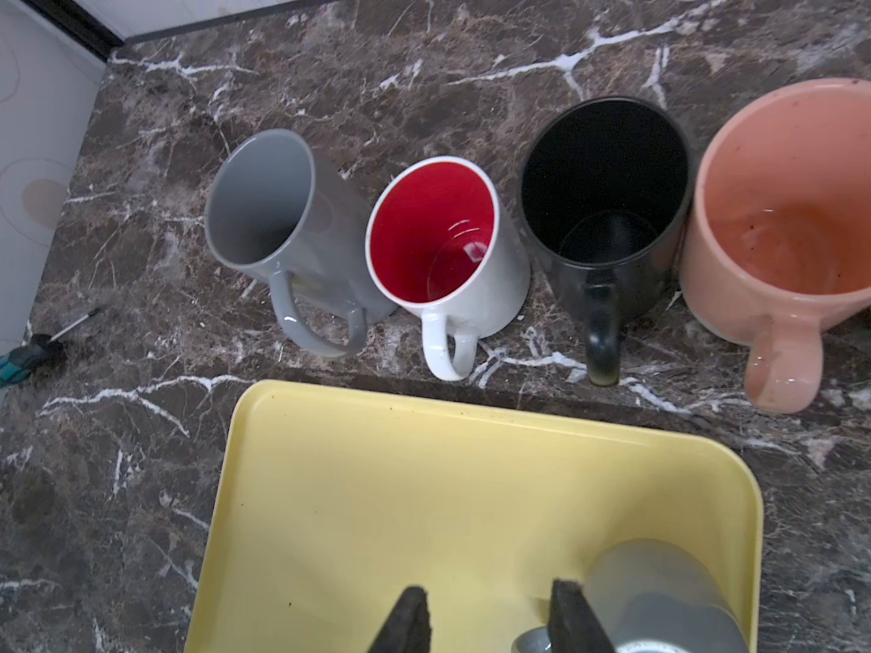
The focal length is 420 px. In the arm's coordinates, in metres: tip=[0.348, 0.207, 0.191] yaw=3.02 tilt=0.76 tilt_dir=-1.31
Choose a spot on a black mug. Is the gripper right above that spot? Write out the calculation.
Black mug: pixel (604, 179)
Going straight down, the gripper lands at: (581, 518)
Gap right in the picture: about 0.029 m
Gap up in the picture: about 0.184 m
Picture right, in the arm's axes = (cos(yaw), sin(yaw)) = (cos(3.02), sin(3.02)) = (-0.993, 0.121)
Picture up, in the arm's axes = (-sin(yaw), cos(yaw)) = (-0.121, -0.993)
Move = gap right * picture right + gap up * picture up = 0.029 * (-0.993, 0.121) + 0.184 * (-0.121, -0.993) = (-0.051, -0.179) m
Target = tip + move = (0.348, 0.207) + (-0.051, -0.179) = (0.297, 0.028) m
Length of the move = sqrt((-0.051)^2 + (-0.179)^2) = 0.186 m
Lined up (within 0.02 m)? 0.186 >= 0.02, so no
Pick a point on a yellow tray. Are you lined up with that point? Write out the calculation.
Yellow tray: pixel (377, 492)
Going straight down, the gripper lands at: (581, 518)
Gap right in the picture: about -0.147 m
Gap up in the picture: about 0.013 m
Picture right, in the arm's axes = (cos(yaw), sin(yaw)) = (cos(3.02), sin(3.02)) = (-0.993, 0.121)
Picture up, in the arm's axes = (-sin(yaw), cos(yaw)) = (-0.121, -0.993)
Move = gap right * picture right + gap up * picture up = -0.147 * (-0.993, 0.121) + 0.013 * (-0.121, -0.993) = (0.144, -0.031) m
Target = tip + move = (0.348, 0.207) + (0.144, -0.031) = (0.492, 0.176) m
Length of the move = sqrt(0.144^2 + (-0.031)^2) = 0.147 m
Lined up (within 0.02 m)? 0.147 >= 0.02, so no
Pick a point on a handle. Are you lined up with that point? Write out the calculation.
Handle: pixel (299, 332)
Going straight down, the gripper lands at: (581, 518)
Gap right in the picture: about -0.143 m
Gap up in the picture: about 0.100 m
Picture right, in the arm's axes = (cos(yaw), sin(yaw)) = (cos(3.02), sin(3.02)) = (-0.993, 0.121)
Picture up, in the arm's axes = (-sin(yaw), cos(yaw)) = (-0.121, -0.993)
Move = gap right * picture right + gap up * picture up = -0.143 * (-0.993, 0.121) + 0.100 * (-0.121, -0.993) = (0.130, -0.117) m
Target = tip + move = (0.348, 0.207) + (0.130, -0.117) = (0.478, 0.090) m
Length of the move = sqrt(0.130^2 + (-0.117)^2) = 0.175 m
Lined up (within 0.02 m)? 0.175 >= 0.02, so no
